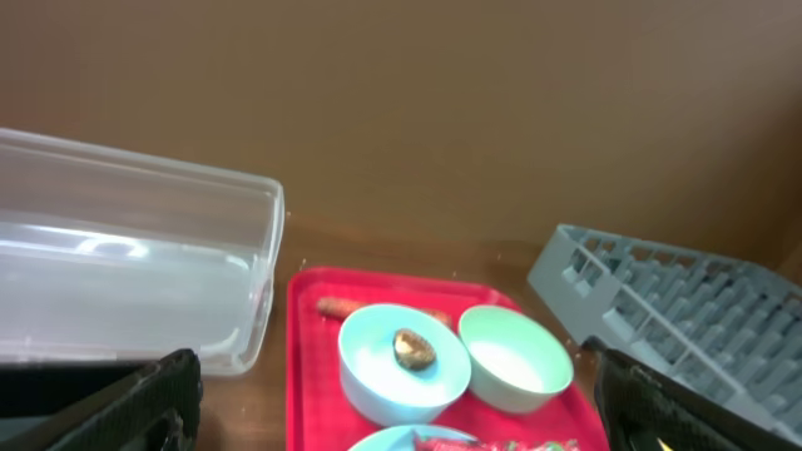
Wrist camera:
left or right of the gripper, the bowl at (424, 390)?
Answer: My answer: right.
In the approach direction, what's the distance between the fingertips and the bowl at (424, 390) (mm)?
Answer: Approximately 197 mm.
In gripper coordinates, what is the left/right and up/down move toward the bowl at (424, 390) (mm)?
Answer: It's 21 mm to the right and 226 mm down in the gripper's frame.
